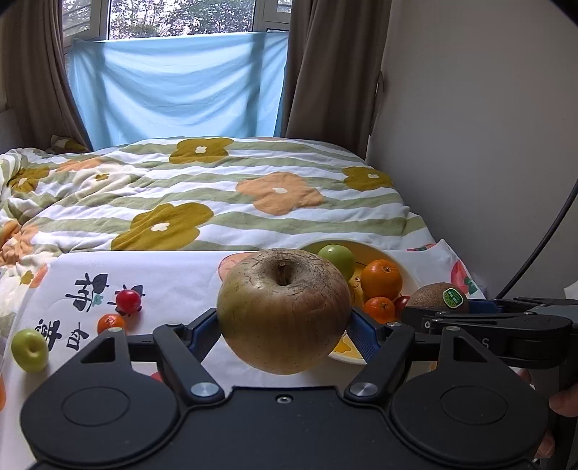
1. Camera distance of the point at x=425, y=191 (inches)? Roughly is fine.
about 40 inches
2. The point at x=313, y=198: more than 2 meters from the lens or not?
nope
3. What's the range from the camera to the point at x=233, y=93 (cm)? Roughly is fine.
about 131 centimeters
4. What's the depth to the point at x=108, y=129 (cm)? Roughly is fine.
about 123 centimeters
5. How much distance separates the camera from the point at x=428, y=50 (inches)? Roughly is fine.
about 31 inches
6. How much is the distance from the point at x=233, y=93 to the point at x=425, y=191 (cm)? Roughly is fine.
about 112 centimeters
